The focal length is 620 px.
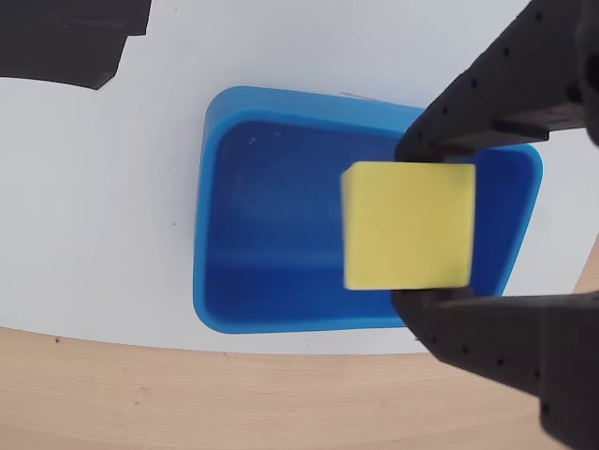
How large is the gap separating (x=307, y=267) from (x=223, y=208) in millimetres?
51

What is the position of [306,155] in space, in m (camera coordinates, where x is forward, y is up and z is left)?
(0.270, 0.029, 0.006)

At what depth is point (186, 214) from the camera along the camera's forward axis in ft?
0.896

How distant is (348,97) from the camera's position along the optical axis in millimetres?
267

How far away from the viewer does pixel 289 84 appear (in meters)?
0.258

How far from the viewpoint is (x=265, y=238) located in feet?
0.936

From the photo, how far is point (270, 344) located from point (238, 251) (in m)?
0.067

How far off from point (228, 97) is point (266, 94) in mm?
16

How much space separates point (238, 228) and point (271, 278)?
28mm

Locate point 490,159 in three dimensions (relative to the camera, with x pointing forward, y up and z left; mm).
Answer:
(272, 28, -76)

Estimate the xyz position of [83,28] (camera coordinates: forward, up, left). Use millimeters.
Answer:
(224, 73, 89)

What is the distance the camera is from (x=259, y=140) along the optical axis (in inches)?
10.22

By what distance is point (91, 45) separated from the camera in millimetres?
228

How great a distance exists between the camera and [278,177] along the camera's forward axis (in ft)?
0.892

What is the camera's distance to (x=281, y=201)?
27.8 centimetres

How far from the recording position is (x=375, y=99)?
0.898 ft
